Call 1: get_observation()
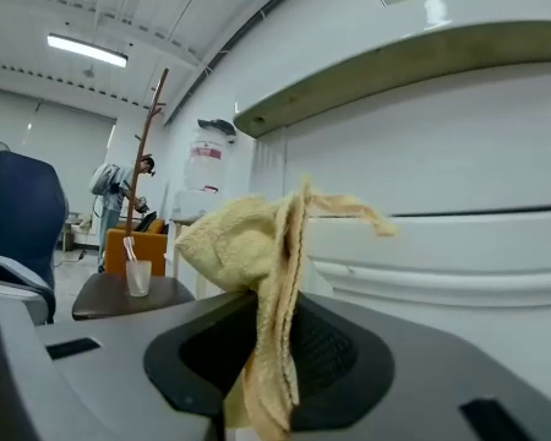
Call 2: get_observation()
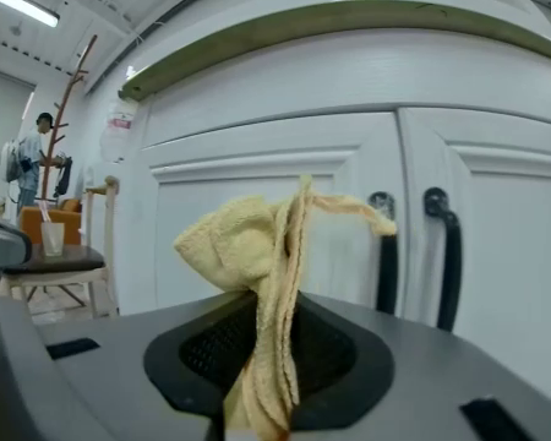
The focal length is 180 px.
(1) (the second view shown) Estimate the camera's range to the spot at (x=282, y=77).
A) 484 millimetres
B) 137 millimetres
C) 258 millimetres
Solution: B)
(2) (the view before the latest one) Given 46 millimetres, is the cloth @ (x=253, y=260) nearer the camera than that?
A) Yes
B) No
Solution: B)
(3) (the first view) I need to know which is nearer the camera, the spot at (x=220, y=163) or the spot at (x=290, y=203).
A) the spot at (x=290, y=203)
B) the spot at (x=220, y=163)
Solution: A)
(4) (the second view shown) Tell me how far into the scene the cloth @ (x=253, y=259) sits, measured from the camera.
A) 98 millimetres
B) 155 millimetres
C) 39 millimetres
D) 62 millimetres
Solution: A)
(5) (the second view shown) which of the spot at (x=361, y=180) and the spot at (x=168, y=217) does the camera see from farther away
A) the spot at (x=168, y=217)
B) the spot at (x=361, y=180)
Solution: A)
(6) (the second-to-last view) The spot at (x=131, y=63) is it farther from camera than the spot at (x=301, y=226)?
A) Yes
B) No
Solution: A)
